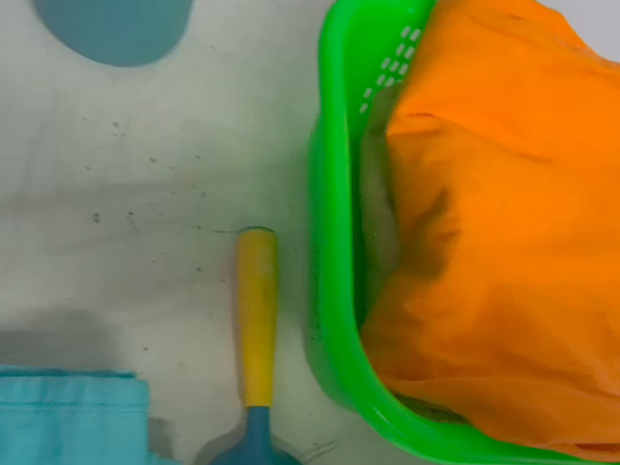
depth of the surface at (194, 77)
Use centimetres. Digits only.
39.0
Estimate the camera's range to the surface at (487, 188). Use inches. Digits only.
13.6
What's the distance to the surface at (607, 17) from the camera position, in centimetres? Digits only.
55.1
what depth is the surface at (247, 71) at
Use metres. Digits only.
0.413
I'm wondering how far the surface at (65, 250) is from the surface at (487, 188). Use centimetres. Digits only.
25.1
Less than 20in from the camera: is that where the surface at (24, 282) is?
Yes.
